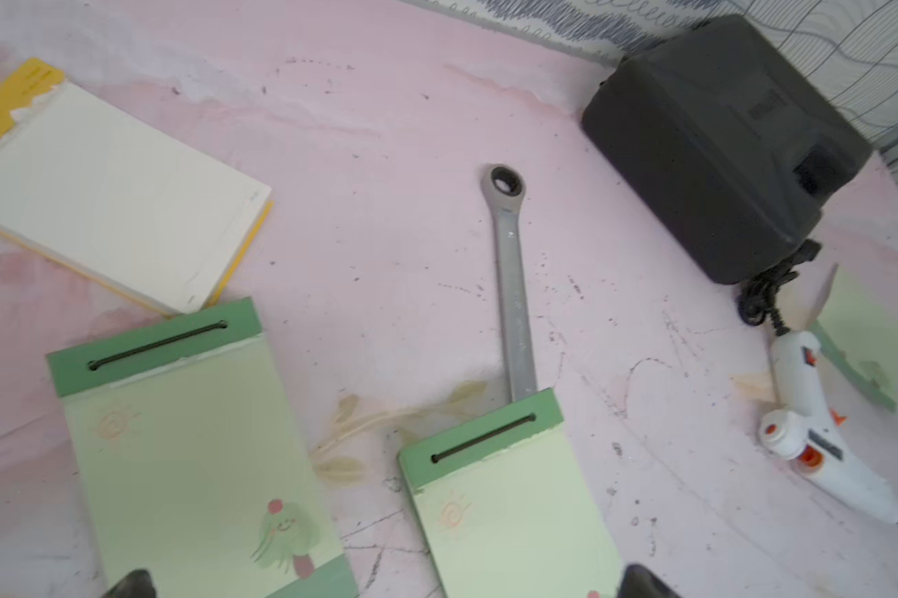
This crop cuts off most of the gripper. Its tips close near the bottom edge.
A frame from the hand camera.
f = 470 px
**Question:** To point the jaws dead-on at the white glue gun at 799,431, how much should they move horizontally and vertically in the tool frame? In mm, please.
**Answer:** 284 right and 113 down

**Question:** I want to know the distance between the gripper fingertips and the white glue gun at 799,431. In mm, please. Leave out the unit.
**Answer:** 362

